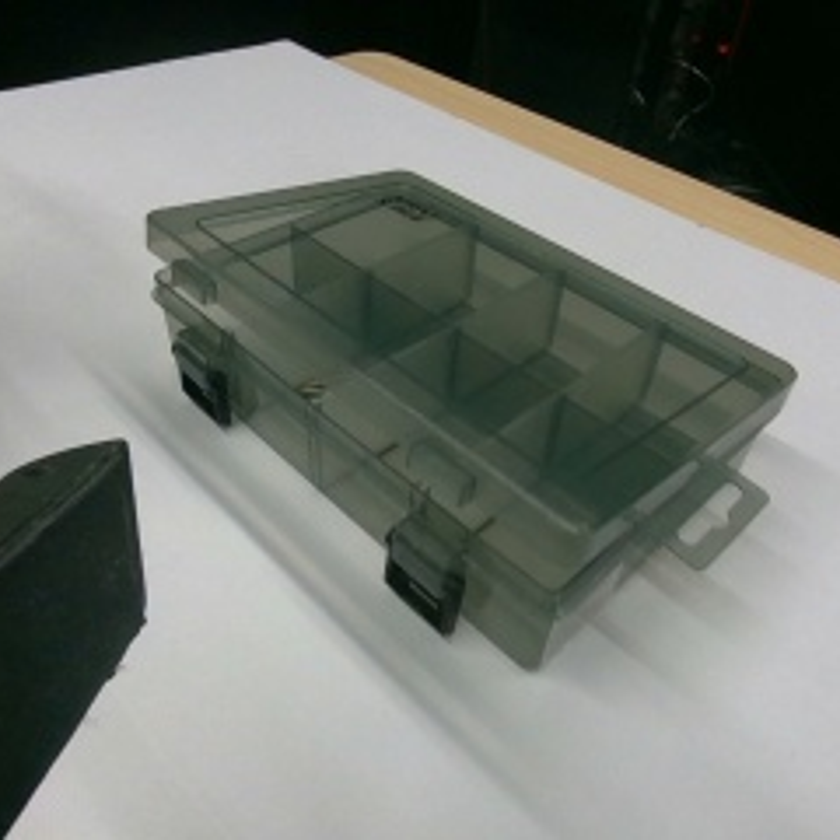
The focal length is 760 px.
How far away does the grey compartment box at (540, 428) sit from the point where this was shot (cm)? 24.3 cm
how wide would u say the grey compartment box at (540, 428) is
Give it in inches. 8.1 in
